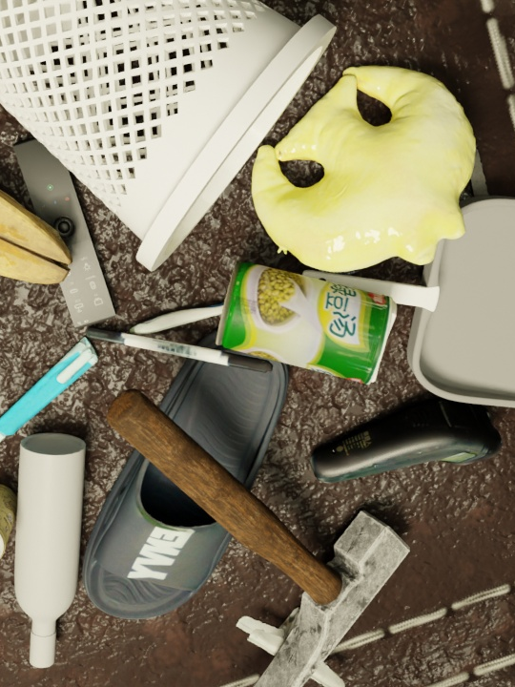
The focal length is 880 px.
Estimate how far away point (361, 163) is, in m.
0.611
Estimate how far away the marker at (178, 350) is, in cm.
67.9
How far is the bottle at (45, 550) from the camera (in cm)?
71.9
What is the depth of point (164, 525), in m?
0.655
